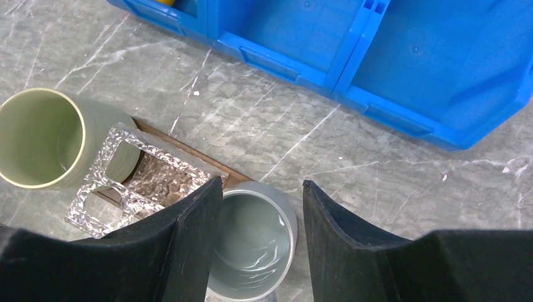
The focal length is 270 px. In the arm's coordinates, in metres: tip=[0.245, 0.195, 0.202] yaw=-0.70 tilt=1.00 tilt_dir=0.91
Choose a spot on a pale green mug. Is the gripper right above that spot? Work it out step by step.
Pale green mug: pixel (56, 124)
Going straight down, the gripper lands at: (278, 184)
Error right in the image ≈ -0.239 m
Error up in the image ≈ 0.065 m
Image right, in the arm's axes = (cos(yaw), sin(yaw)) = (cos(-0.70), sin(-0.70)) = (0.765, -0.644)
Image up, in the arm's axes = (-sin(yaw), cos(yaw)) = (0.644, 0.765)
Move = error right * image right + error up * image up = -0.239 * (0.765, -0.644) + 0.065 * (0.644, 0.765) = (-0.141, 0.204) m
Target = tip + move = (0.245, 0.195) + (-0.141, 0.204) = (0.104, 0.399) m
Length of the move = sqrt((-0.141)^2 + 0.204^2) = 0.248 m
Lined up (within 0.02 m)? 0.248 >= 0.02, so no
